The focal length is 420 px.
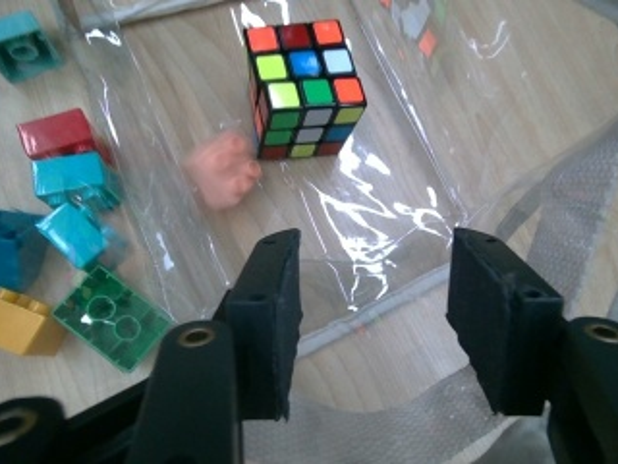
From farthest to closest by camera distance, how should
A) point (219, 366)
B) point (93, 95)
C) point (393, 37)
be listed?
point (393, 37) → point (93, 95) → point (219, 366)

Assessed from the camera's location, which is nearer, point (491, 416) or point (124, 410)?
point (124, 410)

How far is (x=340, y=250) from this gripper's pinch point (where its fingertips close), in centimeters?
15.0

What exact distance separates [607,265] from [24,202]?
0.38m

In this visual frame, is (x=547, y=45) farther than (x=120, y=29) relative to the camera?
Yes

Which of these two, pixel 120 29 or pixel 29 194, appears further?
pixel 120 29

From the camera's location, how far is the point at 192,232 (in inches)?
9.92

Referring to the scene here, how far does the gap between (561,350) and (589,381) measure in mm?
11

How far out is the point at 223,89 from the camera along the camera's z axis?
0.28 metres

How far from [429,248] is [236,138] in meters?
0.14

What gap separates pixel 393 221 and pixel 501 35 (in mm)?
197

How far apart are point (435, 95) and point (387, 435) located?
0.27 metres

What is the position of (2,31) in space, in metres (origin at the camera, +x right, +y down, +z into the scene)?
(-0.163, -0.107, 0.236)

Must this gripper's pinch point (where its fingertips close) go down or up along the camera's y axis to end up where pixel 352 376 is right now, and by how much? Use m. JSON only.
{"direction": "down", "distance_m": 0.077}

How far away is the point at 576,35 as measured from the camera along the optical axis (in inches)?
13.70

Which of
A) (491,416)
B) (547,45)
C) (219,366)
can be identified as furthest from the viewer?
(547,45)

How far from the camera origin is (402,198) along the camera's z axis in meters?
0.28

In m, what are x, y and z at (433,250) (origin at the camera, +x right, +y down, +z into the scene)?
(0.082, 0.012, 0.271)

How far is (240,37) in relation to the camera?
0.29 m

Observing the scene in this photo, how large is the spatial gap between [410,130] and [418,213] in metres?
0.06

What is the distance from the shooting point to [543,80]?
328 millimetres

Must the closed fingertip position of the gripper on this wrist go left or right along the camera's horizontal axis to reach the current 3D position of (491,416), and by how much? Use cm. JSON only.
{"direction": "right", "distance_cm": 2.1}

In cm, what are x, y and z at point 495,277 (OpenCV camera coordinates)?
(3.4, 0.8, 7.4)

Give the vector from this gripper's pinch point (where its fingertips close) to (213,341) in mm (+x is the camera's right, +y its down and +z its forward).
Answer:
(-33, 11, -44)

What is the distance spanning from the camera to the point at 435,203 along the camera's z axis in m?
0.28

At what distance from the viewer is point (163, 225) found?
251 mm

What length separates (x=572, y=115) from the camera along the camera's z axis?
32.3cm
